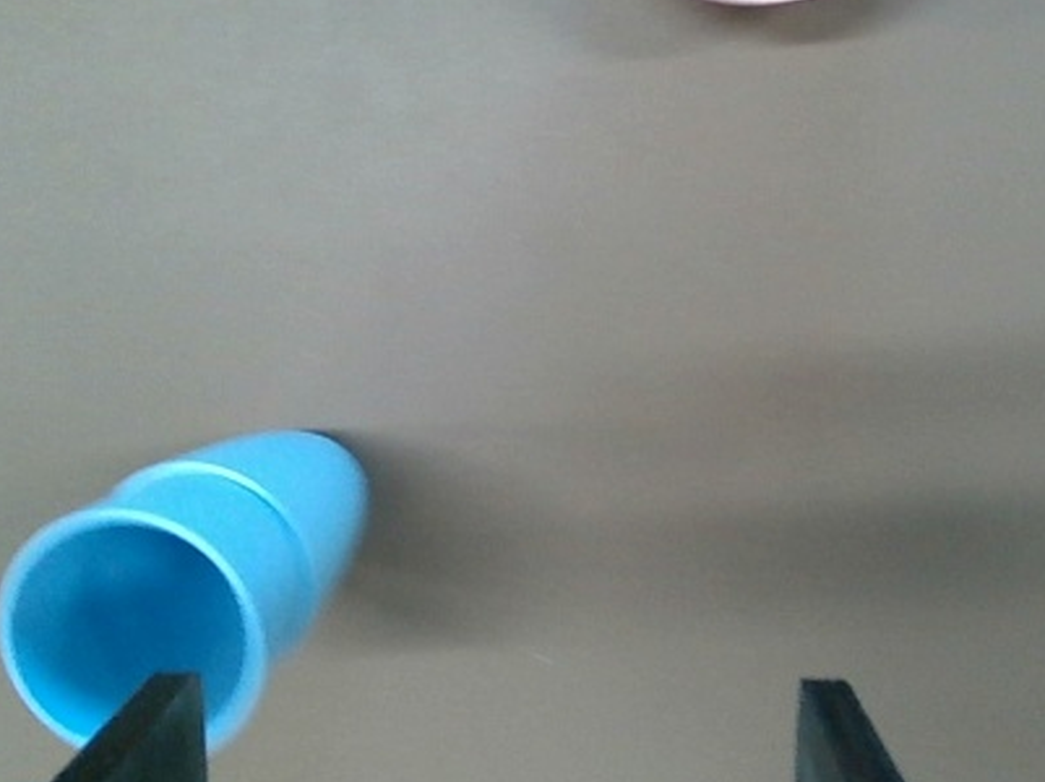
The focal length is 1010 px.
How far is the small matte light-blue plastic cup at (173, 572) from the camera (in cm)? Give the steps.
True size ≈ 7.5 cm
Endpoints: (81, 510), (288, 650)
Apparent size = √((288 - 81)² + (650 - 510)²) = 250 px
Distance = focal length × true size / apparent size = 1010 × 7.5 / 250 = 30.3 cm
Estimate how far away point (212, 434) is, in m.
0.444
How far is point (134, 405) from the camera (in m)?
0.446
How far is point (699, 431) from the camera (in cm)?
42.5
